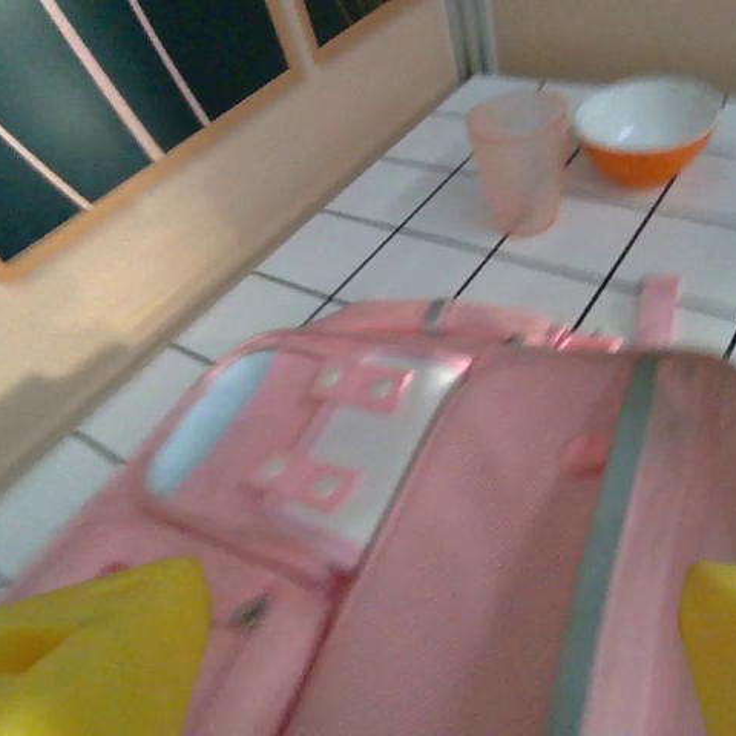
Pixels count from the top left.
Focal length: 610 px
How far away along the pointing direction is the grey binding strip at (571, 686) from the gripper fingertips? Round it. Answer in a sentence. Only counting the approach direction, the grey binding strip at (571, 686) is forward of the fingertip plane by 5cm.
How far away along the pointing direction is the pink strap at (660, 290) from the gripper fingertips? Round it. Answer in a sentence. Only counting the approach direction, the pink strap at (660, 290) is forward of the fingertip plane by 35cm.
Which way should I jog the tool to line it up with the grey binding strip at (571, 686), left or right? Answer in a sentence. Relative to the end effector, the grey binding strip at (571, 686) falls on the right.
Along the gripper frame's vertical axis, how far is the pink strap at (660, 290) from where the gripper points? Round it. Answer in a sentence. For the arm to point straight at the pink strap at (660, 290), its up/down shift in the end effector's frame is 7cm down.
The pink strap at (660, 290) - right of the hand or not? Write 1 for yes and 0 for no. 1
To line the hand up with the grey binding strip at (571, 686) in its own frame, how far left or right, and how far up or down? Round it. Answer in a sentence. In the gripper's own frame, pointing the fingers straight at the grey binding strip at (571, 686) calls for a shift of 4cm right and 9cm down.
